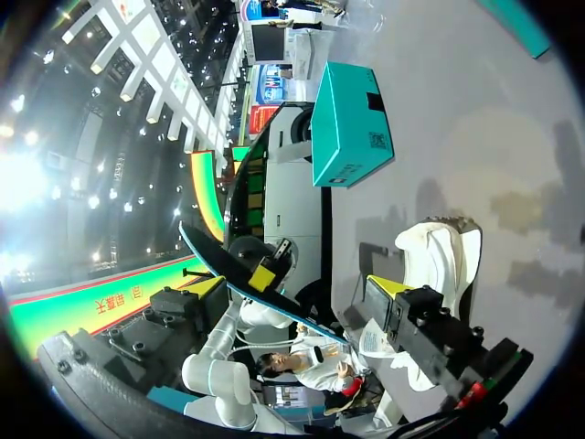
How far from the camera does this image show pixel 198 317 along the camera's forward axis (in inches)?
2.86

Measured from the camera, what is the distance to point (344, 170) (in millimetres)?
532

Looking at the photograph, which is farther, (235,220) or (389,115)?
(235,220)

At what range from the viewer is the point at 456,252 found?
0.172 metres

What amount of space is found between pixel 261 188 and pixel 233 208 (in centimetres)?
50.2

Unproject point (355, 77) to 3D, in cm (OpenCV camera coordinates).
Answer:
(15.9, -36.3, 42.1)

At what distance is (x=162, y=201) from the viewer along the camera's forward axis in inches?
200.29

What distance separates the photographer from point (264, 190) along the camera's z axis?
2.688 m

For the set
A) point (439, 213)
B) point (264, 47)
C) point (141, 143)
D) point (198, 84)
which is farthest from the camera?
point (198, 84)

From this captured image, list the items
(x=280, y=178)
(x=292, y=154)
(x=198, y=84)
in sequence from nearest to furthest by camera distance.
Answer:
(x=292, y=154)
(x=280, y=178)
(x=198, y=84)

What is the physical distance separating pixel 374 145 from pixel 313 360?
4.435 feet

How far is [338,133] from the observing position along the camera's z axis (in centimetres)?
39.6

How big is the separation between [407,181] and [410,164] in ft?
0.127

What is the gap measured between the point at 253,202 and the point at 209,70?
23.604 ft

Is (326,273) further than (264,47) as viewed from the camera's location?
No

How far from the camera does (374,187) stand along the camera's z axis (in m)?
0.525

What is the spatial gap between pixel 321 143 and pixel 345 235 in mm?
400

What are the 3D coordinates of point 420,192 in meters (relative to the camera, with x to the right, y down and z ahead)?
(0.237, -0.034, 0.315)

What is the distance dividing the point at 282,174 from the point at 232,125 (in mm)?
5640

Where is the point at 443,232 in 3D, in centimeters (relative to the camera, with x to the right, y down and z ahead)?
(17.8, 2.7, 18.4)

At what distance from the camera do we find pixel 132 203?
391.4cm

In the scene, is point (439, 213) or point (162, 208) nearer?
point (439, 213)

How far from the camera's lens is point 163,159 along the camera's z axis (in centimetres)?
498.9
